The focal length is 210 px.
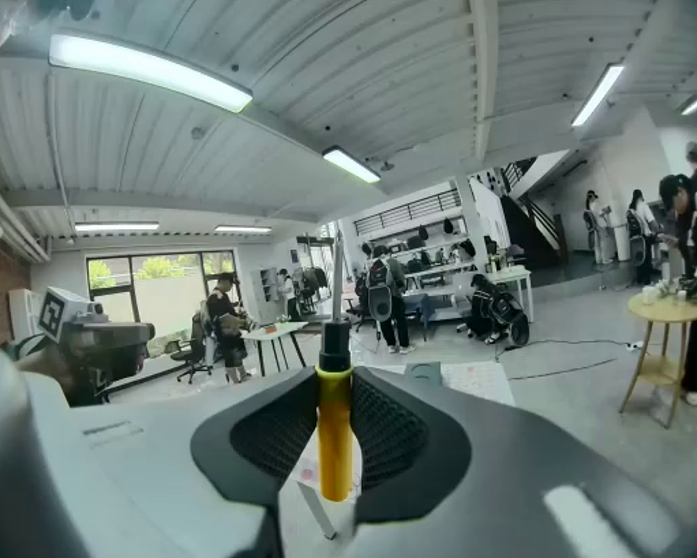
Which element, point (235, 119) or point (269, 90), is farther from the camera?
point (235, 119)

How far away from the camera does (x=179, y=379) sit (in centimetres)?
297.6

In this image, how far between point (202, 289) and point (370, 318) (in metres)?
4.32

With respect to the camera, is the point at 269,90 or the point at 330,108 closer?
the point at 269,90

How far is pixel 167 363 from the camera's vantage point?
3379 millimetres

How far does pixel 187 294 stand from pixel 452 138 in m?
6.37

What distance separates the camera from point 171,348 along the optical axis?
11.169 feet

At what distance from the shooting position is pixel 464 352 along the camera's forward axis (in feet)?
7.75

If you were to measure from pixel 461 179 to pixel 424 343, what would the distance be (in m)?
2.94

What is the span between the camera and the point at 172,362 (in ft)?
11.38

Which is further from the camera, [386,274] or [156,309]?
[156,309]

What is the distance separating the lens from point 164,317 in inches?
149.86

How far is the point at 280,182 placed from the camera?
114.61 inches

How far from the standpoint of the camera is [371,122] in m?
1.96

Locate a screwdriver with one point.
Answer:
(334, 423)

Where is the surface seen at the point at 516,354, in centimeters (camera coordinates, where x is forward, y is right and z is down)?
(192.3, 188.7, 85.2)

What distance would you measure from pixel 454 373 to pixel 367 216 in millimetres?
6227

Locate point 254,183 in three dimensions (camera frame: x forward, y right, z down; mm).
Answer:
(2736, -1401, -1429)
